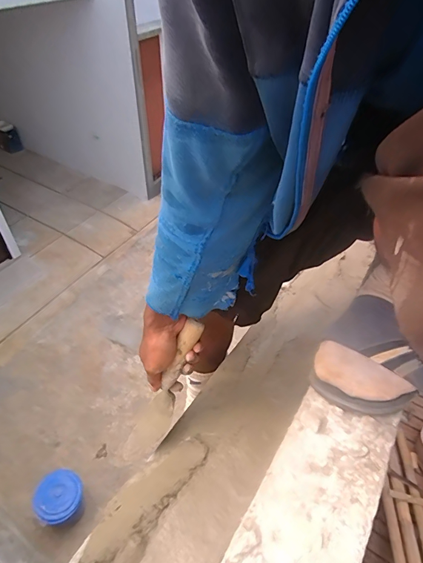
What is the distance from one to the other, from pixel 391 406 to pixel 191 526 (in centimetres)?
32.3

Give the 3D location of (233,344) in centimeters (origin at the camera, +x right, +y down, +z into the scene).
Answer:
(4.9, 14.1, 81.2)

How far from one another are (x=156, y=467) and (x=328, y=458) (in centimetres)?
31.1

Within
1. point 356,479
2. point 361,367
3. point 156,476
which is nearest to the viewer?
point 356,479

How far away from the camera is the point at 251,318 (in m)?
0.615

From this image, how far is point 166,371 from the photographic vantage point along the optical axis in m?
0.592

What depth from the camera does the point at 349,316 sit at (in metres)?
0.480

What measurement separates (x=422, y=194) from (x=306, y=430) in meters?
0.331

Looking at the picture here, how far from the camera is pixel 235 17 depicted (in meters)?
0.201

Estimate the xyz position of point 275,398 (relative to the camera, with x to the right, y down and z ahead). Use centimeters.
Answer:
(11.2, 20.5, 64.2)

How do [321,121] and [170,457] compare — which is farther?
[170,457]

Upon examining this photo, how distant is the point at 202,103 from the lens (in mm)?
273

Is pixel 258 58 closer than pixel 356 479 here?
Yes

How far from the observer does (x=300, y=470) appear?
0.393m

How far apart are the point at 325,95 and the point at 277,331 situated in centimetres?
61.5

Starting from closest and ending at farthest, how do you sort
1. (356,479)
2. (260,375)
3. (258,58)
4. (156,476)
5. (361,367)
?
1. (258,58)
2. (356,479)
3. (361,367)
4. (156,476)
5. (260,375)

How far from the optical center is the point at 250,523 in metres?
0.358

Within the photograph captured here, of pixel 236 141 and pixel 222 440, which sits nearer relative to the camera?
pixel 236 141

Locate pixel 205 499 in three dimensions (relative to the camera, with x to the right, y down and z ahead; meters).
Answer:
(-0.009, 0.321, 0.539)

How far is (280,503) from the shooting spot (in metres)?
0.372

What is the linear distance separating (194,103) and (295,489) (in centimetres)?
38.0

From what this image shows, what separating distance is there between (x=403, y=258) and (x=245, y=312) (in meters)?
0.415

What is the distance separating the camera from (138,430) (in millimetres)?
678
